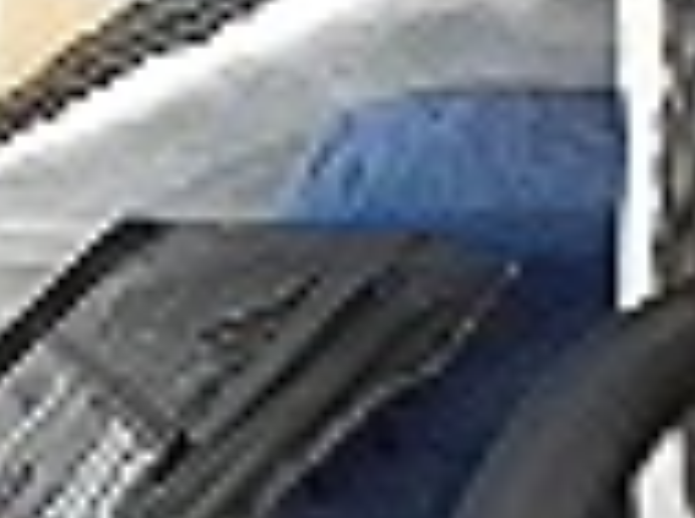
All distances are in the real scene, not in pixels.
* **straight-line distance point (x=347, y=137) to point (x=424, y=181):** 30 mm.
* **true distance point (x=678, y=170) to point (x=457, y=181):** 92 mm.
* **depth of point (x=557, y=60):** 208 mm.
* **point (x=689, y=126) depth from viewpoint:** 122 mm.
* **nearest pick (point (x=424, y=181), point (x=678, y=170)):** Point (x=678, y=170).
* **viewer distance to point (x=457, y=181):** 213 mm.
